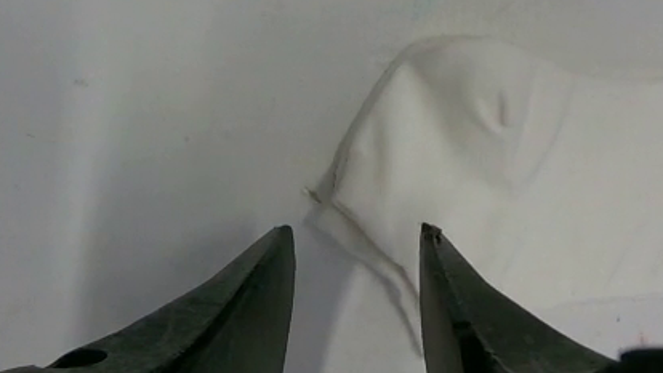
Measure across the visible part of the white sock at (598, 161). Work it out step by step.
Physical span ~ 7.5 cm
Edges: (580, 299), (609, 80)
Apparent span = sqrt((609 - 580)**2 + (299 - 80)**2) = 221 px
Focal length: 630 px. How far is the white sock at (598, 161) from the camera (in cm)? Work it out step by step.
Distance from the camera = focal length * physical span / apparent span = 630 * 7.5 / 221 = 21.4 cm
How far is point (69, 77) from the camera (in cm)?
14.2
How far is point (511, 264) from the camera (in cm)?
20.2
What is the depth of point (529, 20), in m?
0.179
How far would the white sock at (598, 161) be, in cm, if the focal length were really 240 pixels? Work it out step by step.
Distance from the camera = focal length * physical span / apparent span = 240 * 7.5 / 221 = 8.1 cm
